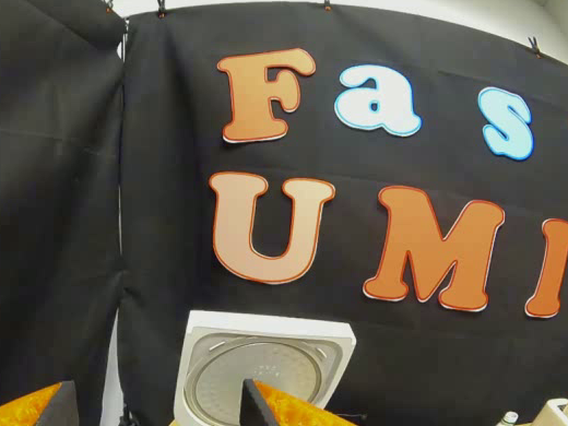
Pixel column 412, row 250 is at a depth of 820 millimetres.
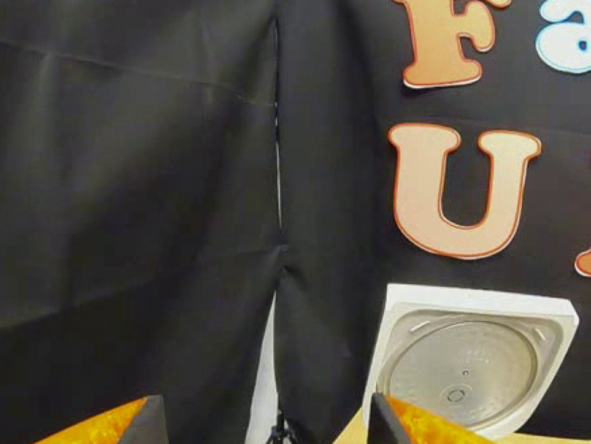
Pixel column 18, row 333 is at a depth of 464 millimetres.
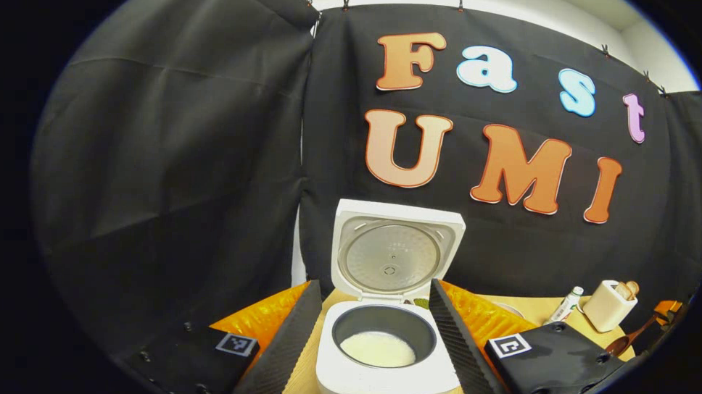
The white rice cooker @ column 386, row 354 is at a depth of 405 millimetres.
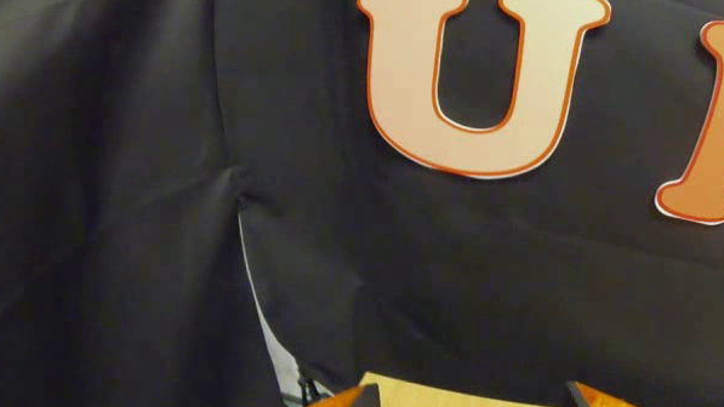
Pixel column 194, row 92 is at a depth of 618 millimetres.
